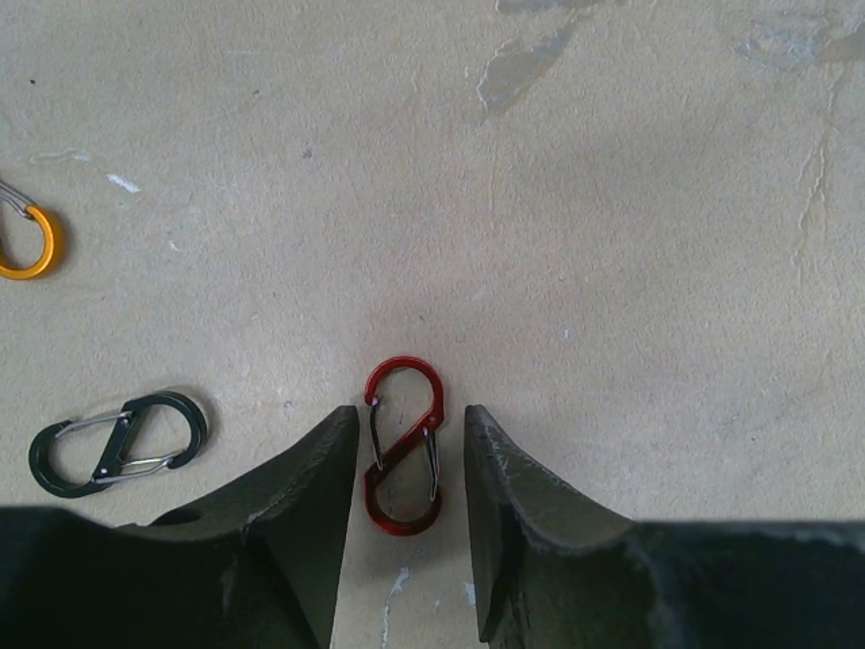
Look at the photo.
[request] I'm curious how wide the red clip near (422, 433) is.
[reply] 1.8 centimeters
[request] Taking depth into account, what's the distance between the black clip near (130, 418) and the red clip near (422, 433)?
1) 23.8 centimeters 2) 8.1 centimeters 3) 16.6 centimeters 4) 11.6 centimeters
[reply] 2) 8.1 centimeters
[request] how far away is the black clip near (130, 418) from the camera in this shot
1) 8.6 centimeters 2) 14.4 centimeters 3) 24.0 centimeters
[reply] 2) 14.4 centimeters
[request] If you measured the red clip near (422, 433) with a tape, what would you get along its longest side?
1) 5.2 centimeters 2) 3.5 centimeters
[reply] 1) 5.2 centimeters
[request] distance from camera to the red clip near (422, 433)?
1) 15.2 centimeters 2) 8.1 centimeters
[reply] 1) 15.2 centimeters
